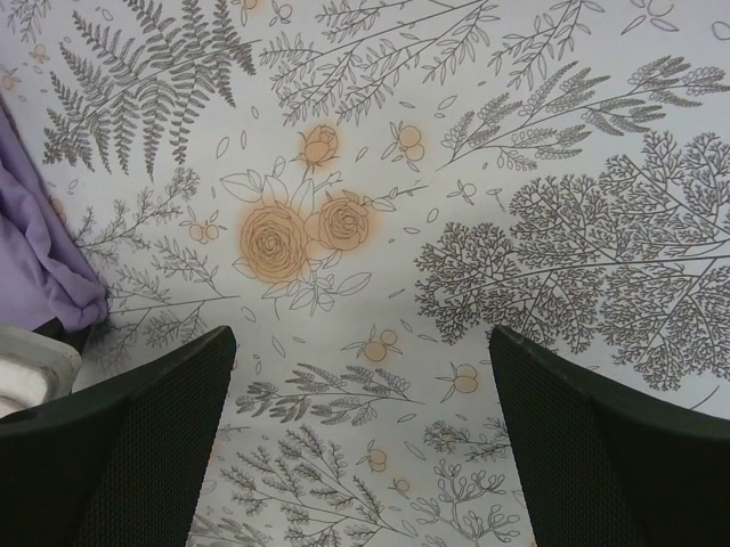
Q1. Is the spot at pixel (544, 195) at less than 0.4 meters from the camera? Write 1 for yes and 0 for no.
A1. 1

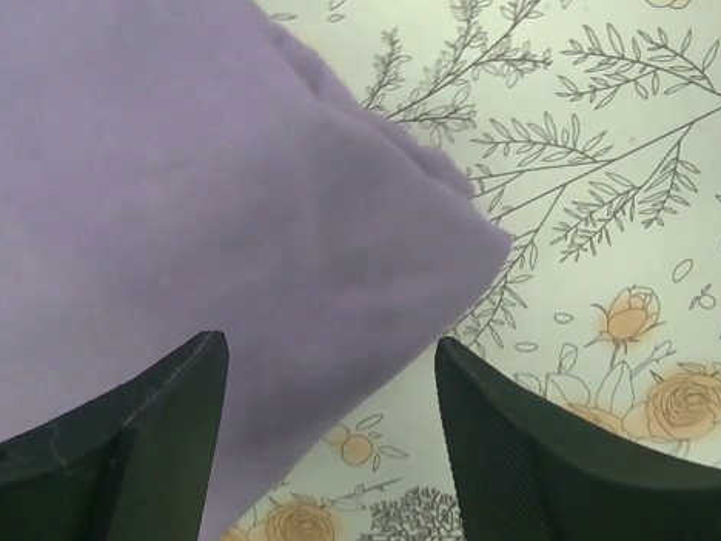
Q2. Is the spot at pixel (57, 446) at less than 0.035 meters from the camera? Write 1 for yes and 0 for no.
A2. 0

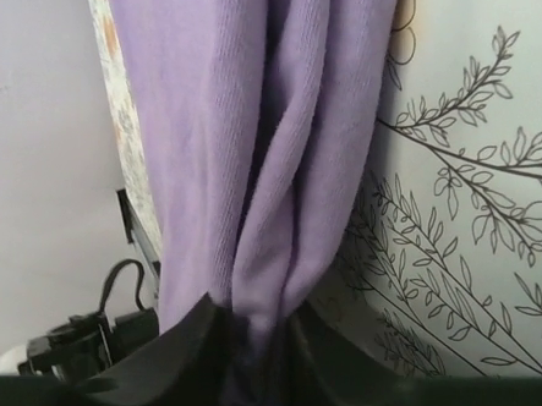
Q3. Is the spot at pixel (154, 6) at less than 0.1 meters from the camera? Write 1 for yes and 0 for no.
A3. 0

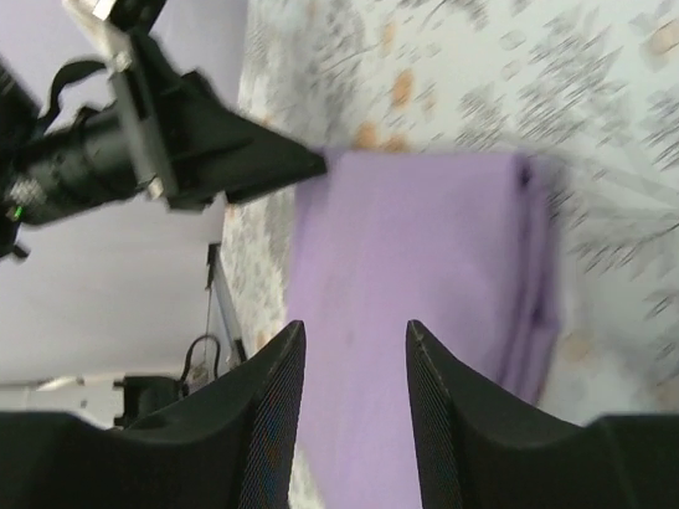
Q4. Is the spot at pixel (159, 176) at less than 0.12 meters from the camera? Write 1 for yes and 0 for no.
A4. 0

